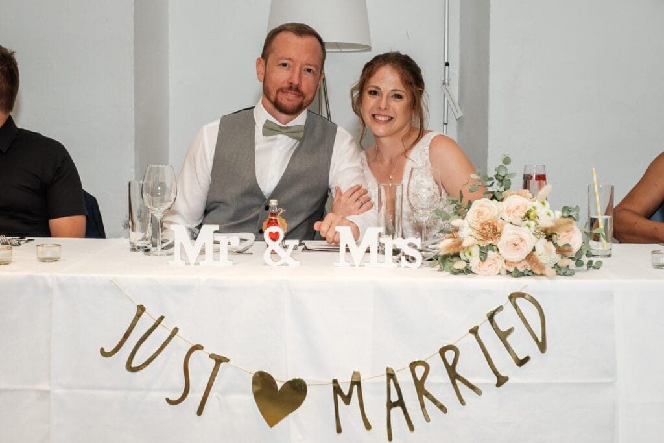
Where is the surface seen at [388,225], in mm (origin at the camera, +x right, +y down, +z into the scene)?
(139, 10, 1732)

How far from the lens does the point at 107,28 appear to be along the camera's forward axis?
10.3 feet

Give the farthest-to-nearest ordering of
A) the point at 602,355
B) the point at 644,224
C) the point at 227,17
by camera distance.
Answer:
1. the point at 227,17
2. the point at 644,224
3. the point at 602,355

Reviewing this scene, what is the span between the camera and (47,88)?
3.17 meters

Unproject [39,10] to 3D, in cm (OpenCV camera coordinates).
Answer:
(-130, -93, 313)

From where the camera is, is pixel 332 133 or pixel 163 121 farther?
pixel 163 121

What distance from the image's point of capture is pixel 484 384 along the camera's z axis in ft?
4.95

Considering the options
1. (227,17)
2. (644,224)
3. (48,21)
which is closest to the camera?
(644,224)

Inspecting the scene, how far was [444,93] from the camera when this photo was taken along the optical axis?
373cm

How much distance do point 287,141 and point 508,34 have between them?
1268 mm

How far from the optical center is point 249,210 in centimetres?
255

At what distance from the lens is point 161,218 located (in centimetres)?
179

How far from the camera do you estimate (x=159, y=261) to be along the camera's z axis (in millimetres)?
1698

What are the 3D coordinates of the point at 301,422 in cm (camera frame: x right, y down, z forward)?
(-7, 43, 152)

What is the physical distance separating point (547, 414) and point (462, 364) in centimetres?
21

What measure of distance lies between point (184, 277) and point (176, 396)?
259mm

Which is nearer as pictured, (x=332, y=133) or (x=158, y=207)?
(x=158, y=207)

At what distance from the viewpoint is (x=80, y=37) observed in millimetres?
3143

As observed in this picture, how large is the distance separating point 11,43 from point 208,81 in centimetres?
99

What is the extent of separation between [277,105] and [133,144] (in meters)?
0.89

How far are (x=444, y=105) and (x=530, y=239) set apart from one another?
2416mm

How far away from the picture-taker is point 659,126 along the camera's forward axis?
129 inches

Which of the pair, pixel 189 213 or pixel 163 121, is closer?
pixel 189 213
